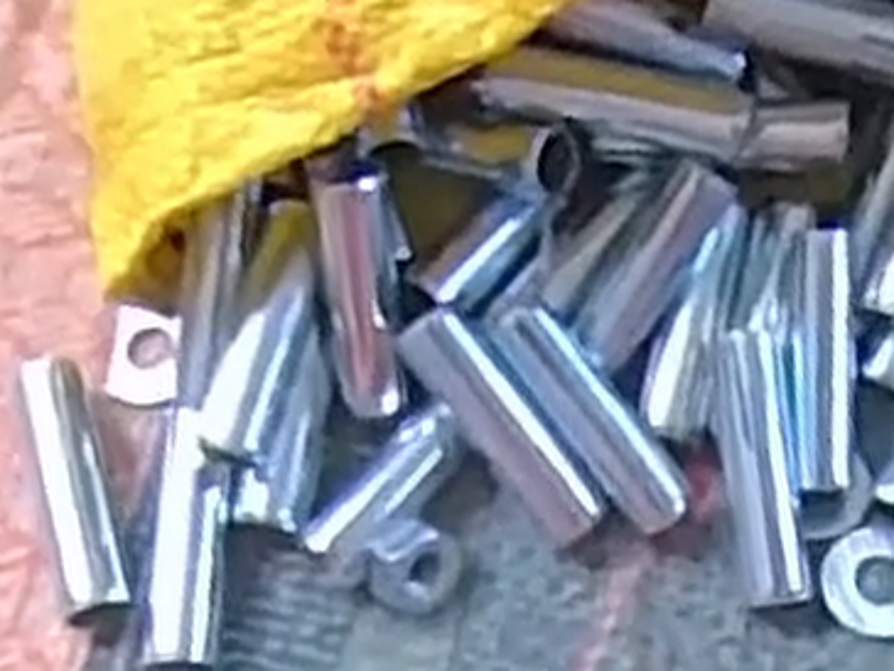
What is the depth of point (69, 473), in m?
0.289
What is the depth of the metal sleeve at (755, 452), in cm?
29.4
